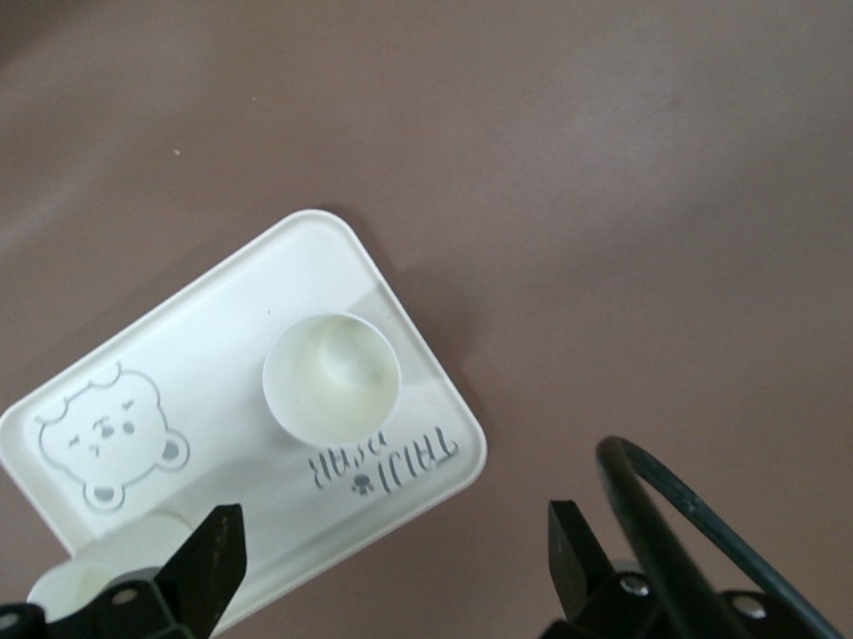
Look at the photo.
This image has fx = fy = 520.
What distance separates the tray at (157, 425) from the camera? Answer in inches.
15 inches

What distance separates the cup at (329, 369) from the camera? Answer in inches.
14 inches

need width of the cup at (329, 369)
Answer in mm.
95 millimetres

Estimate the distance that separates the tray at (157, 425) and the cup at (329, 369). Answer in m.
0.13 metres

